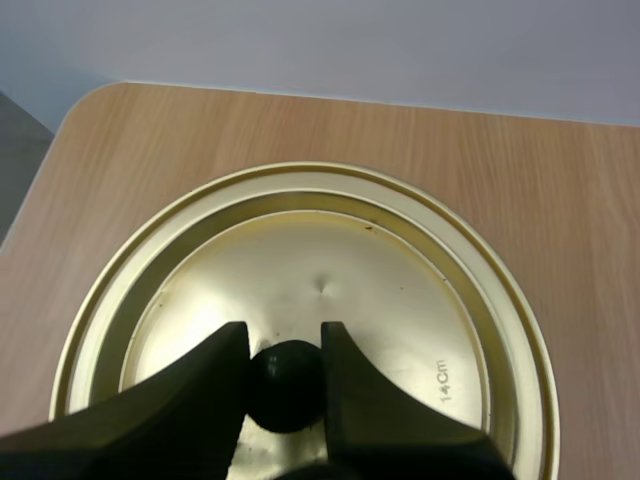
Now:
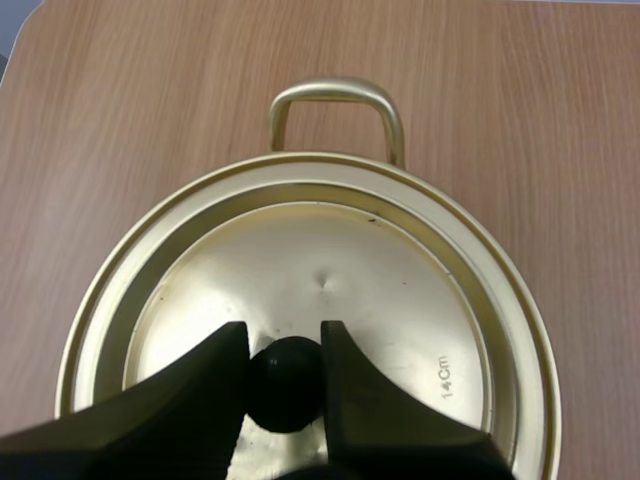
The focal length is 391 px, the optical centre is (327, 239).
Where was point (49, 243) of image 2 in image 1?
[70, 292]
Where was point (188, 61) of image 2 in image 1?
[202, 146]
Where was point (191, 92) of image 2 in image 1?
[203, 171]
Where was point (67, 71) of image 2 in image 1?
[102, 149]
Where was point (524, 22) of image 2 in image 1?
[476, 129]
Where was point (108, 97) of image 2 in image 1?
[133, 171]
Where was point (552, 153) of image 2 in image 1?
[498, 235]
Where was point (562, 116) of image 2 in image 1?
[506, 205]
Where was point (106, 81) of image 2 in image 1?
[133, 158]
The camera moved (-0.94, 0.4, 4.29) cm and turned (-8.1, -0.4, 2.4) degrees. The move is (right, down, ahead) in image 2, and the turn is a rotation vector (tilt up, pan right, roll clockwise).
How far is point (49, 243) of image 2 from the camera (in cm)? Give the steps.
In image 1: (70, 292)
Lens distortion: small
Corrected for the turn = (70, 292) rotated by (8.1, 0.4, -2.4) degrees = (78, 247)
Shift in x = 78 - 49 = 29 px
Pixels from centre = 78 - 327 = -249 px
Depth = (focal length × move right - pixels from centre × move ahead) / shift = (391 × (-0.94) - (-249) × 4.29) / 29 = (-367.54 - (-1068.21)) / 29 = 700.67 / 29 = 24.2 cm
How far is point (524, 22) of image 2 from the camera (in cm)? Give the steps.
In image 1: (476, 129)
Lens distortion: small
Corrected for the turn = (476, 129) rotated by (8.1, 0.4, -2.4) degrees = (481, 59)
Shift in x = 481 - 524 = -43 px
Pixels from centre = 481 - 327 = 154 px
Depth = (focal length × move right - pixels from centre × move ahead) / shift = (391 × (-0.94) - 154 × 4.29) / (-43) = (-367.54 - 660.66) / (-43) = -1028.2 / (-43) = 23.9 cm
